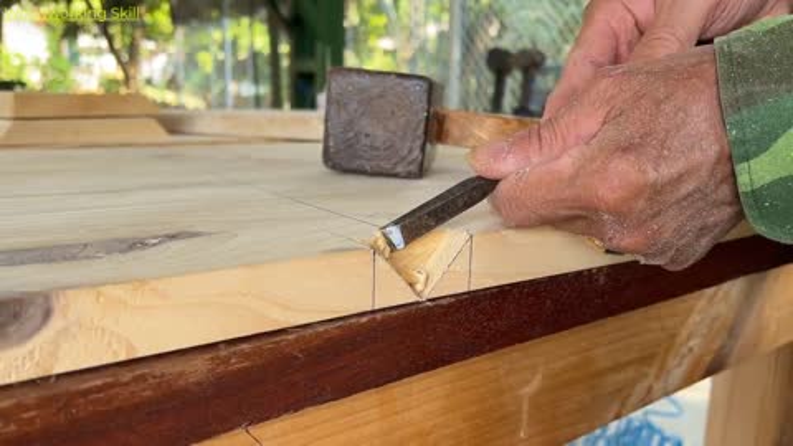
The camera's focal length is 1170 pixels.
* **the mallet wooden handle/the wooden mallet farther from lens:** the mallet wooden handle
* **the mallet wooden handle_width:** 0.03 m
* **the wooden mallet span across:** 0.07 m
